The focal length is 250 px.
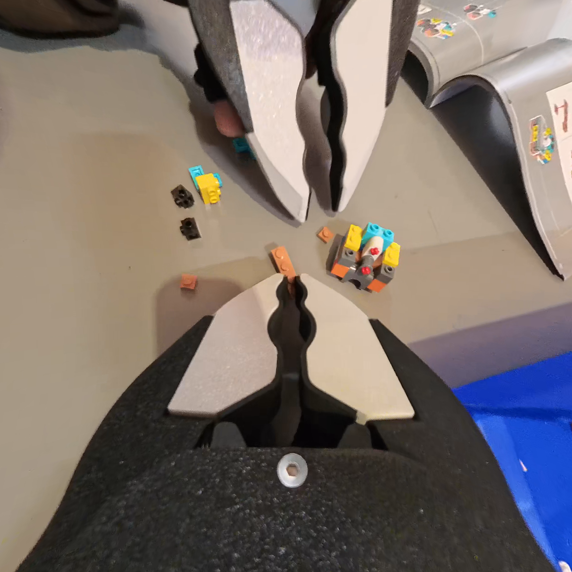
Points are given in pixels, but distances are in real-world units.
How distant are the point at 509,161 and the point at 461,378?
183 mm

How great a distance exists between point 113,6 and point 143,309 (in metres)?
0.20

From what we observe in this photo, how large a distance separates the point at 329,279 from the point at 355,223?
0.149 ft

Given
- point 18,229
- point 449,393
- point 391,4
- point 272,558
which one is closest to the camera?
point 272,558

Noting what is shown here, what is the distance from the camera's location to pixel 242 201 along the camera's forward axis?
16.6 centimetres

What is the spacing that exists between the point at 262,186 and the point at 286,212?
0.95 inches

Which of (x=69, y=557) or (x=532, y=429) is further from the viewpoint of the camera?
(x=532, y=429)

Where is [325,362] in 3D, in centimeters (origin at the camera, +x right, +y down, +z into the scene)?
(1.3, 2.3, 7.8)

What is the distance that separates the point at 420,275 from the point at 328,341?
11.6 cm

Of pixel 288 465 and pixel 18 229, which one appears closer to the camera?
pixel 288 465

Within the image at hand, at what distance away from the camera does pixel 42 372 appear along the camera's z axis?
128 mm

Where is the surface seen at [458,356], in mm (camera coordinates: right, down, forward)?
(110, 44, 157)

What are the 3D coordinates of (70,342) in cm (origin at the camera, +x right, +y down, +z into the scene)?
(-11.0, 2.9, 13.3)

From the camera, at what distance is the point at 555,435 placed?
0.486 feet

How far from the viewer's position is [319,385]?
7.0 centimetres

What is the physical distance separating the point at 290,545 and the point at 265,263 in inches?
5.16

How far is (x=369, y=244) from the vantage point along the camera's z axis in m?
0.14

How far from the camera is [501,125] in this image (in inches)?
8.44

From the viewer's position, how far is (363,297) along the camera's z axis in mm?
160

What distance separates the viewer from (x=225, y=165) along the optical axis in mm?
172

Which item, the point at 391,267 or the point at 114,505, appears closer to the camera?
the point at 114,505

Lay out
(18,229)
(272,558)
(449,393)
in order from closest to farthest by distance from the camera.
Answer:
(272,558) < (449,393) < (18,229)

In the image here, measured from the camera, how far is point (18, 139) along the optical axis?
158 mm
